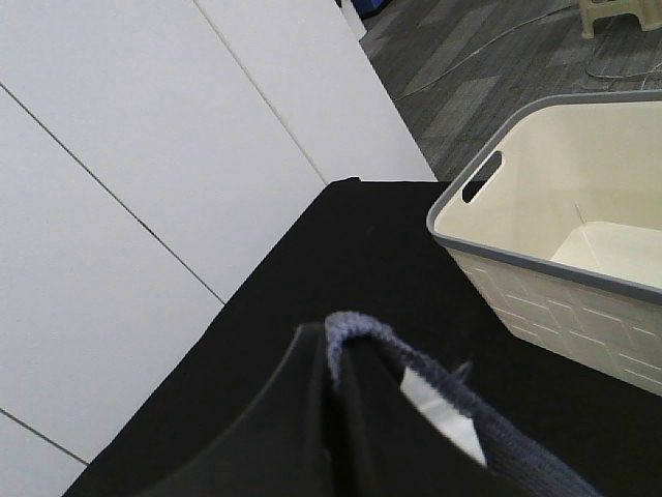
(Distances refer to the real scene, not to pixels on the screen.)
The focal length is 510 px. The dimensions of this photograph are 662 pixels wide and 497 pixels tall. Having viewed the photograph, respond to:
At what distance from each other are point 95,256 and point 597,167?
0.882m

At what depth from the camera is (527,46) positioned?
2.830 metres

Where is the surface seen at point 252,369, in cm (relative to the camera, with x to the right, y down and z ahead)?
(-13.8, 25.9, 92.6)

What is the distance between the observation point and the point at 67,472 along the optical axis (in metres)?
0.971

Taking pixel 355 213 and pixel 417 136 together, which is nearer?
pixel 355 213

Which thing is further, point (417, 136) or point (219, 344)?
point (417, 136)

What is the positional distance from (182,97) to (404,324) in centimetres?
70.1

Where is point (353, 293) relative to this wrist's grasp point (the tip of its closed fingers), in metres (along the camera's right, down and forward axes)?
(0.044, 0.091, 0.801)

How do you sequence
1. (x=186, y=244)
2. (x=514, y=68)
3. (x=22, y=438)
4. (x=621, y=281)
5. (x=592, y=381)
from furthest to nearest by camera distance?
(x=514, y=68) → (x=186, y=244) → (x=22, y=438) → (x=592, y=381) → (x=621, y=281)

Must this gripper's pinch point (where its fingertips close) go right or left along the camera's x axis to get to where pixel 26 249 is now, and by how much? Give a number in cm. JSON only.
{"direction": "left", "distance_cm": 54.8}

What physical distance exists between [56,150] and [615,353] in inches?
37.75

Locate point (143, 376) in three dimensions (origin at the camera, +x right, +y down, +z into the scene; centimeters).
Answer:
(-38.1, 30.9, 105.5)

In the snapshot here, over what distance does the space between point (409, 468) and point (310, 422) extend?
0.018 metres

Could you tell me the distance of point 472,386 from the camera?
64.9 centimetres

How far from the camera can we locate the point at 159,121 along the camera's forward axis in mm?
1091

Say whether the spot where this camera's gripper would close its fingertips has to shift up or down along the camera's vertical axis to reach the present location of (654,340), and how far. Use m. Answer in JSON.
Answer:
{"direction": "down", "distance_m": 0.067}

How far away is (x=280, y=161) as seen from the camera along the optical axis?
1.270 m

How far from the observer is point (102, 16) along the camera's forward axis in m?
1.026

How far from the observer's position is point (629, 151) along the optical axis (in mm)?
615

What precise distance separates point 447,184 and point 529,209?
0.315m

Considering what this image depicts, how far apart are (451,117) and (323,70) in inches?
58.74

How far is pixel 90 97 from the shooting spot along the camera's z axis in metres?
1.008

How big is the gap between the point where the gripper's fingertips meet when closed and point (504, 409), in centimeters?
55.8

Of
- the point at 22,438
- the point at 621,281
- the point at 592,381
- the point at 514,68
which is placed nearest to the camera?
the point at 621,281

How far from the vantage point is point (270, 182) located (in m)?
1.250

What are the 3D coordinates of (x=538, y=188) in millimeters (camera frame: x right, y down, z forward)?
(286, -50, 701)

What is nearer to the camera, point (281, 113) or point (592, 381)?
point (592, 381)
